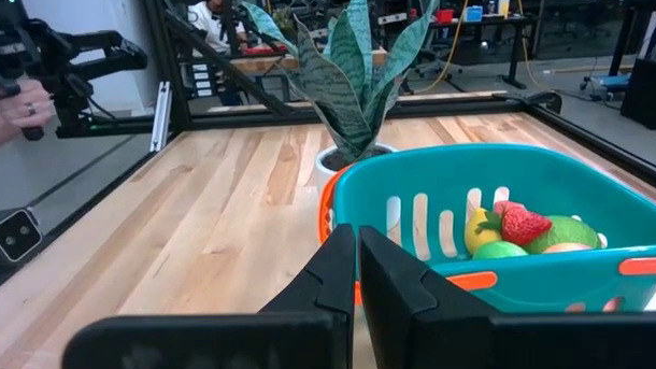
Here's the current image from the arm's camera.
<question>Is point x=266, y=117 nearer to the camera than point x=422, y=339, or the other way round?</question>
<answer>point x=422, y=339</answer>
<question>camera to point x=94, y=13 distance pls
Use meters.</question>
<answer>roughly 2.988m</answer>
<question>How far off is point x=248, y=342 from whoever took this picture in meters?</question>
<answer>roughly 0.035m</answer>
<question>Which object lies further away from the lens, point x=561, y=24 or point x=61, y=11?</question>
<answer>point x=561, y=24</answer>
<question>How far is it from point x=94, y=13 over to point x=422, y=339 in meters?</question>
<answer>roughly 3.868m</answer>
